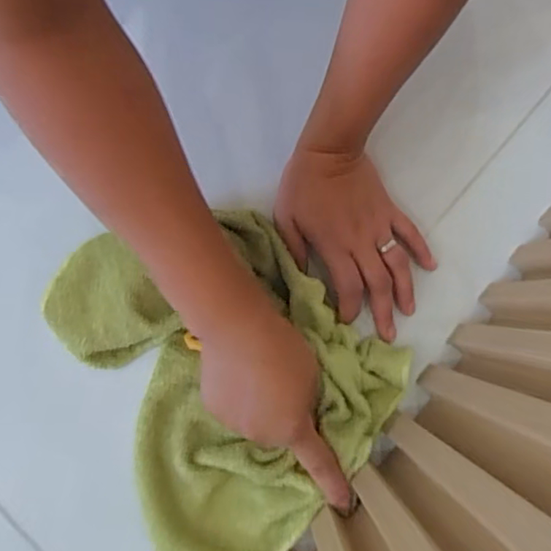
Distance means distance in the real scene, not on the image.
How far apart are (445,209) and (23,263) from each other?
1.126 ft

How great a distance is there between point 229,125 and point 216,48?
2.85 inches

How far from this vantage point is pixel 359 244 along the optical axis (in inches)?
16.65

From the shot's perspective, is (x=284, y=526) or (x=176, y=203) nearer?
(x=176, y=203)

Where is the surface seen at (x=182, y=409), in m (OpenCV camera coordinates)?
(-0.068, 0.091, 0.432)

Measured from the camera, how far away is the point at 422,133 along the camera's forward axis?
458 mm

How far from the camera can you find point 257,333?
1.178 ft

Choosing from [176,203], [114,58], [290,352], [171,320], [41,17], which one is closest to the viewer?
[41,17]

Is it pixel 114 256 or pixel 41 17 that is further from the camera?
pixel 114 256

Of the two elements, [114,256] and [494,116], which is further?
[494,116]

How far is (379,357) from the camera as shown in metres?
0.426

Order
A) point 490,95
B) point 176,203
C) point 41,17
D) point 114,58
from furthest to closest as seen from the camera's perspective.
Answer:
point 490,95
point 176,203
point 114,58
point 41,17

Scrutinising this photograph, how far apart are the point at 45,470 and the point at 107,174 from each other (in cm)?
25.7

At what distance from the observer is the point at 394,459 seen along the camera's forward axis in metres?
0.432

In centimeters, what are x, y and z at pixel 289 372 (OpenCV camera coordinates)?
(0.8, 5.8, 37.7)

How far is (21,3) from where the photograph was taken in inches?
9.15

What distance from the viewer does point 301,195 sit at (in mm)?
412

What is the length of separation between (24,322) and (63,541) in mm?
156

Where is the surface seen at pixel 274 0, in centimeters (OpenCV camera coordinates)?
(-0.1, -24.6, 46.7)

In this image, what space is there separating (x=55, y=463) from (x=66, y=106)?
289 millimetres

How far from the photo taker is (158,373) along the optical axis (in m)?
0.431

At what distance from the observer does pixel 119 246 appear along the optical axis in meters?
0.412

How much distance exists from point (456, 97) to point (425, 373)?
0.226 metres
